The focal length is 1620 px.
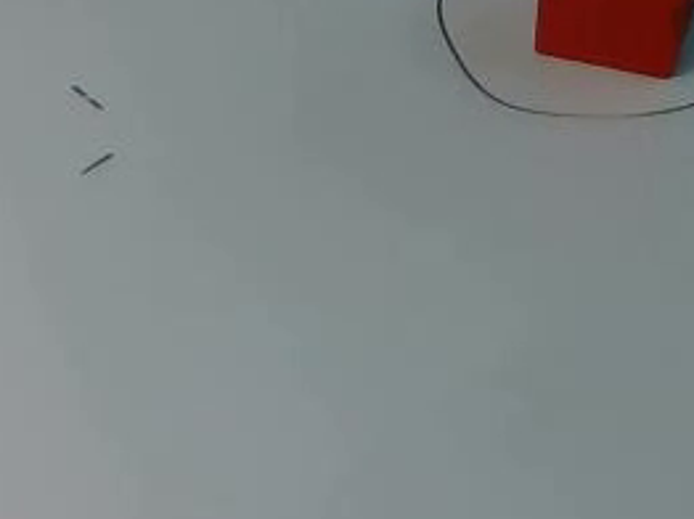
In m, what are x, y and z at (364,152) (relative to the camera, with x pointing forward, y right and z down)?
(0.545, 0.006, -0.036)

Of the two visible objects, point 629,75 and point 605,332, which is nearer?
point 605,332

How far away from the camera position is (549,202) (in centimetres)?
52.5

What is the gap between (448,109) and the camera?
557 mm

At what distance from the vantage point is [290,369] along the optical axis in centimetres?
48.4

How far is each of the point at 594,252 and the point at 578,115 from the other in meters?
0.063

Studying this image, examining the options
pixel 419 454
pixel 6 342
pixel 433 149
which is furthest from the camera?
pixel 433 149

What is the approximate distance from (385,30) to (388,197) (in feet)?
0.277

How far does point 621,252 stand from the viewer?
0.509m

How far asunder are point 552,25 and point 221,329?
0.526 feet

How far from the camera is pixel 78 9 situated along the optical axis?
606 millimetres

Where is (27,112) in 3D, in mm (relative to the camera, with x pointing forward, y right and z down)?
(568, -111, -51)

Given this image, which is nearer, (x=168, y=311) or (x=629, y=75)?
(x=168, y=311)

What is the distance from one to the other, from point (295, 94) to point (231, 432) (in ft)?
0.477

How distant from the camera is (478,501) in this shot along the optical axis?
0.450 metres

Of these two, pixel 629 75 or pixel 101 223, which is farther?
pixel 629 75

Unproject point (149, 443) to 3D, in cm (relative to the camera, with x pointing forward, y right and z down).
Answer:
(46.8, -5.7, 5.3)

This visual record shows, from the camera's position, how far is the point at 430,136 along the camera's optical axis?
54.8 centimetres

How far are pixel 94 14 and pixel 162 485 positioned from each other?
216mm

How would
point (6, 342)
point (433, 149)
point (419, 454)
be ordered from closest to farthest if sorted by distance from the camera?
1. point (419, 454)
2. point (6, 342)
3. point (433, 149)

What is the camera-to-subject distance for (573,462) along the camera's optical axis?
1.499ft

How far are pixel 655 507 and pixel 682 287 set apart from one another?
0.081 metres

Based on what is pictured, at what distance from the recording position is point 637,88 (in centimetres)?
55.9
